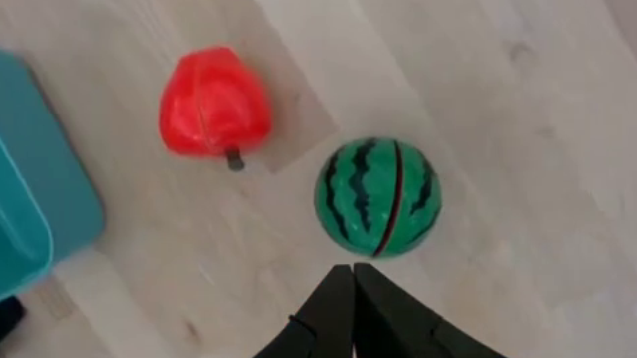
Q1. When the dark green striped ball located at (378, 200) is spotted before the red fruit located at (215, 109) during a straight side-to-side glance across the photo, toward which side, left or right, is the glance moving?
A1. Left

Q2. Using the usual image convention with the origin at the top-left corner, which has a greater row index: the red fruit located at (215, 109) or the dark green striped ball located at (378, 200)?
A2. The dark green striped ball

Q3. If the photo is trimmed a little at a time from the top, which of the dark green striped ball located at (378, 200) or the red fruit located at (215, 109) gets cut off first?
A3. The red fruit

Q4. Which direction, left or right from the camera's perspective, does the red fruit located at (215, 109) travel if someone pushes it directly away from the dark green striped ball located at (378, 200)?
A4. Left

